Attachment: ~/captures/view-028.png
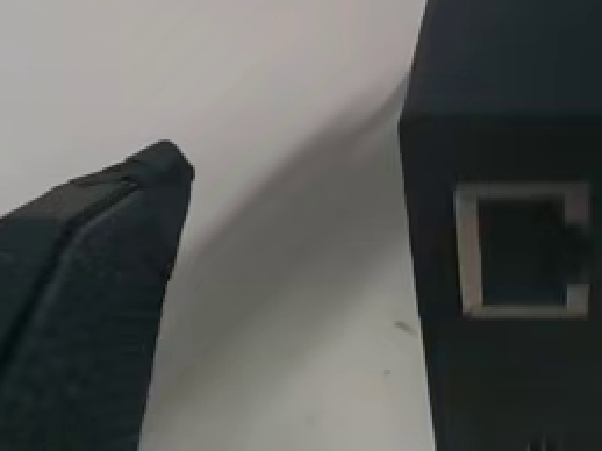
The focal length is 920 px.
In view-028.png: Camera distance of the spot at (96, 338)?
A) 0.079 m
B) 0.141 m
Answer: A
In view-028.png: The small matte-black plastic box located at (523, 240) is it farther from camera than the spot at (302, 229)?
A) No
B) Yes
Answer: A
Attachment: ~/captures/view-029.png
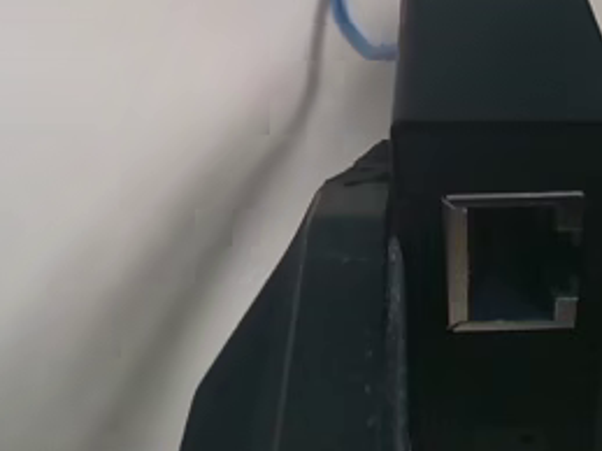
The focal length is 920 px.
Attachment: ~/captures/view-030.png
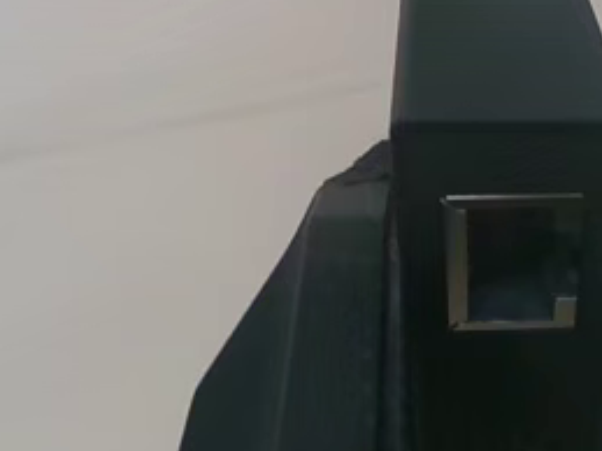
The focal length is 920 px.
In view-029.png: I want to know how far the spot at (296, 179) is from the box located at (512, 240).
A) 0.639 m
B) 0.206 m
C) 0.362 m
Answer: B
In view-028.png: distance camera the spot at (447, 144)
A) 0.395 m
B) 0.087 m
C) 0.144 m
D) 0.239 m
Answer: B
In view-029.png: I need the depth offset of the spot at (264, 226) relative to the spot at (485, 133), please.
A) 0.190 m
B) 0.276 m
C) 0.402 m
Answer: A
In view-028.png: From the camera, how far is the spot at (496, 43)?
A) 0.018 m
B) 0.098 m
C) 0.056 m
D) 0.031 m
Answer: B
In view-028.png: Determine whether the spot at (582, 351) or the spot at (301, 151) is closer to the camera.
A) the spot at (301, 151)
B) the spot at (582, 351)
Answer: B
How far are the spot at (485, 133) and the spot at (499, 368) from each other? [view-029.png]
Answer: 0.022 m.
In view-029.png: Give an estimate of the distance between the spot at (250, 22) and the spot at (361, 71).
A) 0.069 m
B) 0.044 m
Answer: B
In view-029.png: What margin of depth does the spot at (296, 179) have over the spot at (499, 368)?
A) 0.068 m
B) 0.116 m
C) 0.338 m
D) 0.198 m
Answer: D
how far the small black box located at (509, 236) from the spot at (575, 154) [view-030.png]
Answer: 0.009 m.
